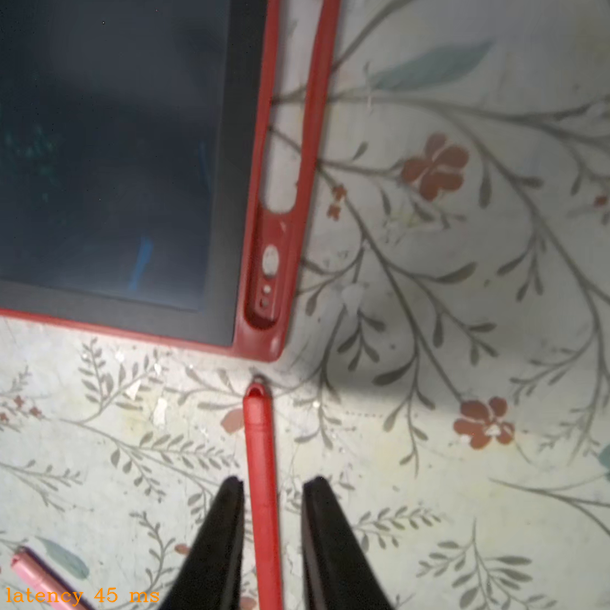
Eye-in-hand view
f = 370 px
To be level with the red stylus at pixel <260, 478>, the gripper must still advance 23 mm.
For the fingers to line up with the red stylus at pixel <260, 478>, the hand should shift 7 mm to the left.
